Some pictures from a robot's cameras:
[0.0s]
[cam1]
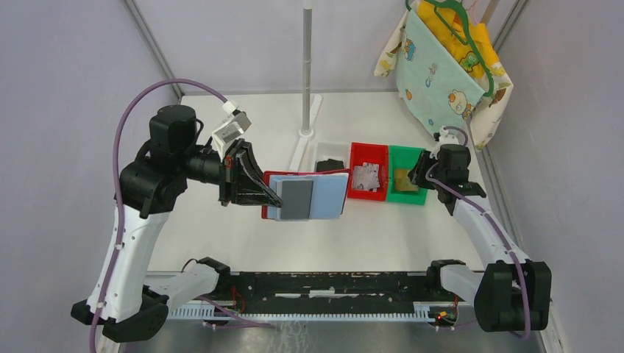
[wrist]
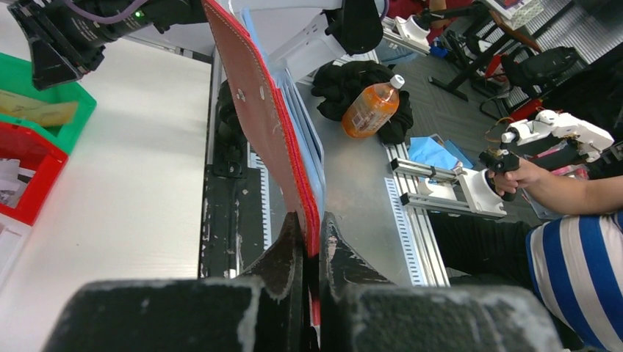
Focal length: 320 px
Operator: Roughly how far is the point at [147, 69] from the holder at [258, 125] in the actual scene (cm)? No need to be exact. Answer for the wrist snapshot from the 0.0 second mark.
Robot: The distance of the point at [147, 69] from the holder at [258, 125] is about 67cm.
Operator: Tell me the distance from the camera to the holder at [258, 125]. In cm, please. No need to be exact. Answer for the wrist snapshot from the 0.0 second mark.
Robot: In camera coordinates, the holder at [258, 125] has a depth of 15cm.
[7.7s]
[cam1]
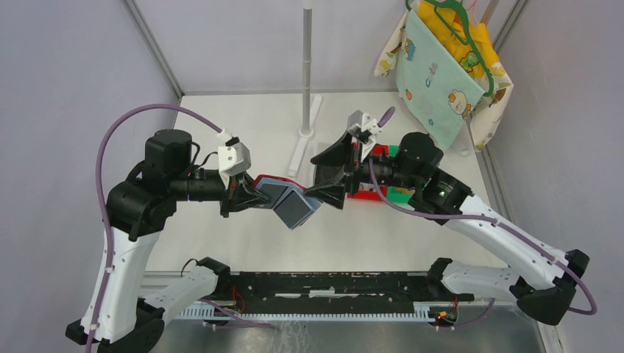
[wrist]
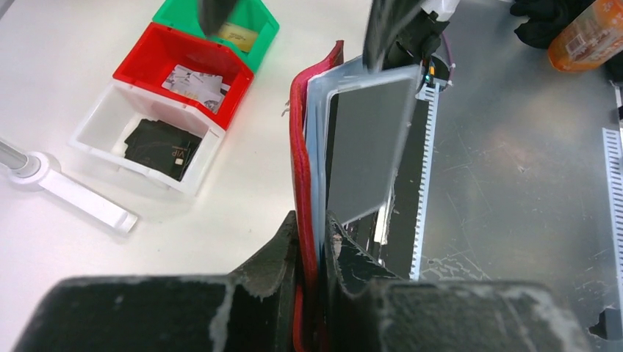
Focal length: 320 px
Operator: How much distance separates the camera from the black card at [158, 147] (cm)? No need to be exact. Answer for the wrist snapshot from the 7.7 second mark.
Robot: Measured from the camera, the black card at [158, 147] is 51cm away.
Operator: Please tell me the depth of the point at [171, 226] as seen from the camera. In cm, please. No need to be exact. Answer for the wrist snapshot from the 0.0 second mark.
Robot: The z-distance from the camera to the point at [171, 226] is 54cm.
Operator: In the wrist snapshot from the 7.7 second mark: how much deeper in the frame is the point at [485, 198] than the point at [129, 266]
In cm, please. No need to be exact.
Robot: The additional distance from the camera to the point at [485, 198], beyond the point at [129, 266], is 9cm.
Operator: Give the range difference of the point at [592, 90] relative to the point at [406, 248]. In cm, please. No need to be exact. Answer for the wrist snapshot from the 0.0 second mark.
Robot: The range offset of the point at [592, 90] beyond the point at [406, 248] is 246cm.
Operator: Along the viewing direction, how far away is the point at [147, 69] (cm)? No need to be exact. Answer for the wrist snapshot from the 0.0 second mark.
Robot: The camera sees the point at [147, 69] at a depth of 68cm.
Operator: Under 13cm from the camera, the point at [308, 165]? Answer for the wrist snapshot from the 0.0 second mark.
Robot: Yep.
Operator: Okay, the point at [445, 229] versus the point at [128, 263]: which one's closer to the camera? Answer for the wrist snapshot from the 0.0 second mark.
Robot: Between the point at [445, 229] and the point at [128, 263], the one closer to the camera is the point at [128, 263].
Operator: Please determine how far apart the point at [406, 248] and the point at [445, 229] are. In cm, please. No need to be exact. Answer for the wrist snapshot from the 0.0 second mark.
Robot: As the crow flies, the point at [406, 248] to the point at [445, 229] is 36cm.
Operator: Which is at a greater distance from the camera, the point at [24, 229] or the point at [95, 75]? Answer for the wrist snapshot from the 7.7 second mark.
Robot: Comparing the point at [24, 229] with the point at [95, 75], the object at greater depth is the point at [95, 75].
